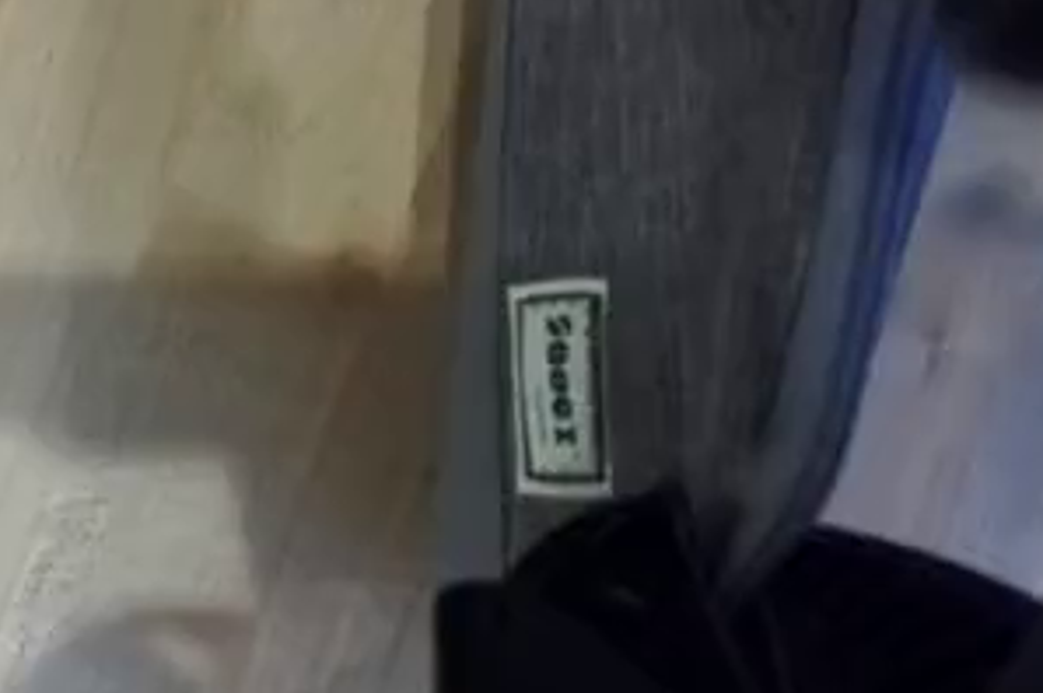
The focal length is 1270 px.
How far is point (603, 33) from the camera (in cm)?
21.3
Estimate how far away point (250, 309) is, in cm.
25.3
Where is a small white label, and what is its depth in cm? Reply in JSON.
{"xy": [558, 386], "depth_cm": 20.6}
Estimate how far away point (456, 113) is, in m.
0.264
